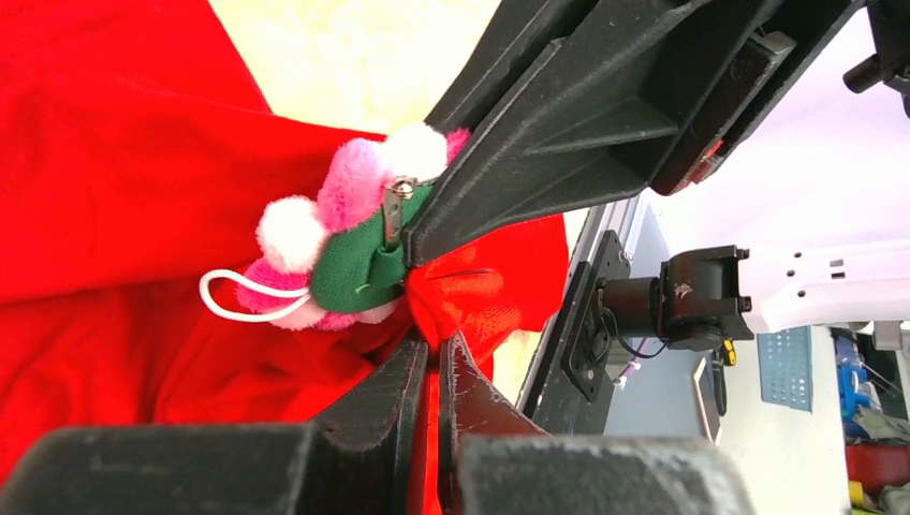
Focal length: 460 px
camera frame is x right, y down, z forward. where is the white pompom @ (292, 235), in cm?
(-3.5, -0.5, 9.5)
